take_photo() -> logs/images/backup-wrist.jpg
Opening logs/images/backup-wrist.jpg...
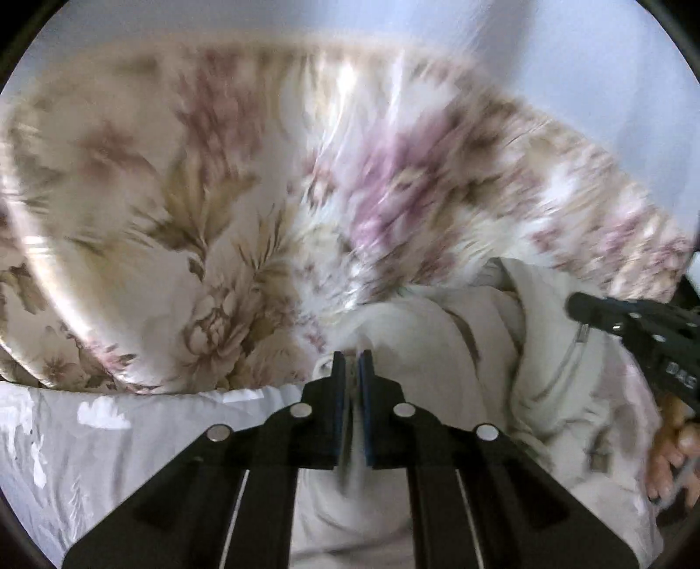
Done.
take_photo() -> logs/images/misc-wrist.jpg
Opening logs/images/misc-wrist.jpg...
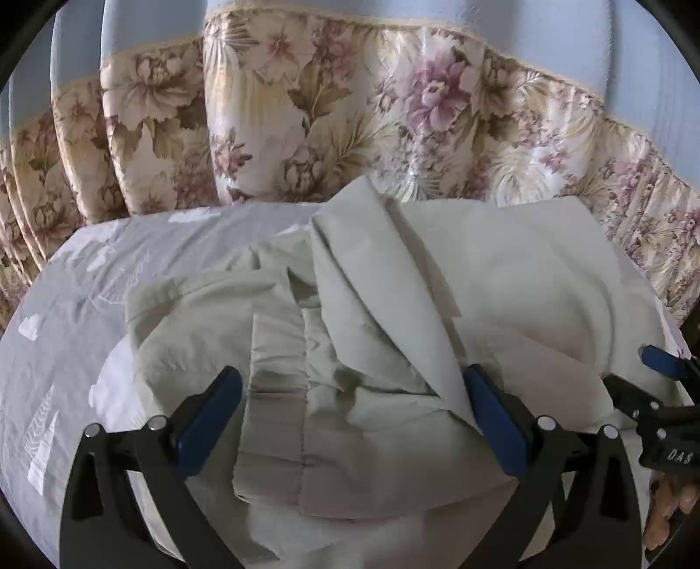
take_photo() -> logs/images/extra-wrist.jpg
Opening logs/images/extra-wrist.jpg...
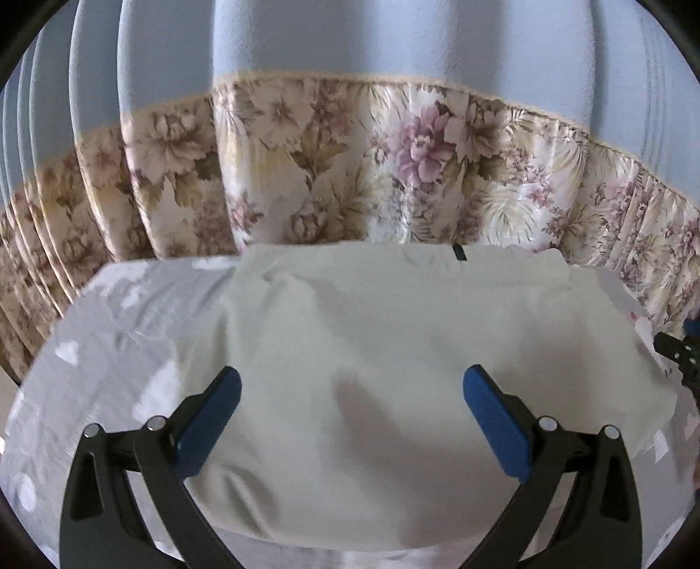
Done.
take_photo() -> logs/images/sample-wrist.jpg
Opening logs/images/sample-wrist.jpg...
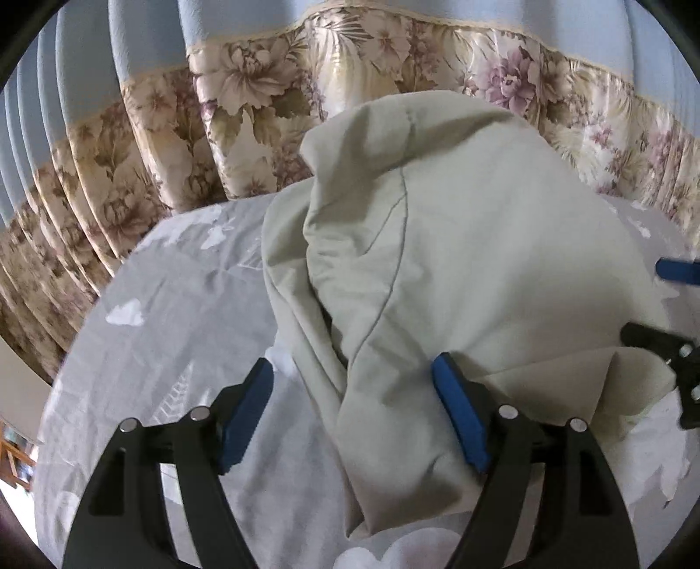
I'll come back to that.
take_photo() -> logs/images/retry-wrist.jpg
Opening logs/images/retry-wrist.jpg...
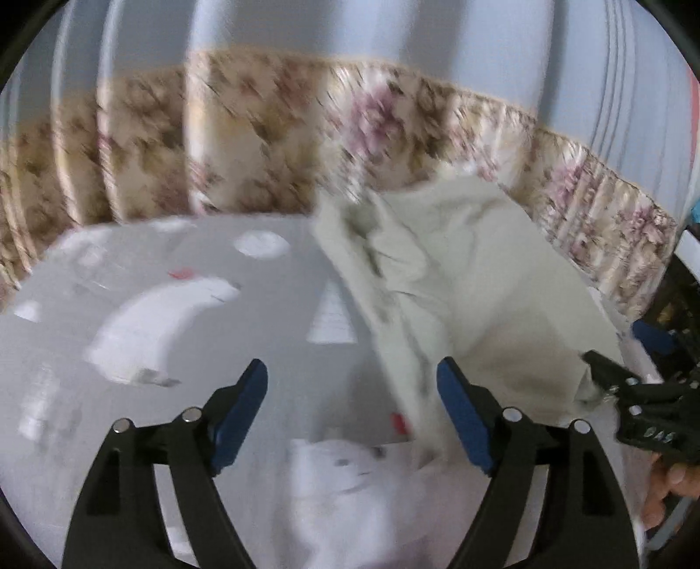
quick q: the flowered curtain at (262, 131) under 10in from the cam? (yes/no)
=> no
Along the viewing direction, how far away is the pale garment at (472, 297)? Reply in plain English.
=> About 7.0in from the camera.
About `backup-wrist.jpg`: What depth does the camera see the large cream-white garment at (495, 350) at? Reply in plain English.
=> Depth: 5.3in.
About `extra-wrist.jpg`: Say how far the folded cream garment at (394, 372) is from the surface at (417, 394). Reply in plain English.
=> Around 1.0in.
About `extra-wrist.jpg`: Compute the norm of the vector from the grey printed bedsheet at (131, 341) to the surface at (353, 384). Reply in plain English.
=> About 10.2in apart.
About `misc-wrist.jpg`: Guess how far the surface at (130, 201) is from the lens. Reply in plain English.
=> 11.3in.
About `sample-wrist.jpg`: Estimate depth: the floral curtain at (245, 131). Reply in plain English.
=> Close to 12.6in.
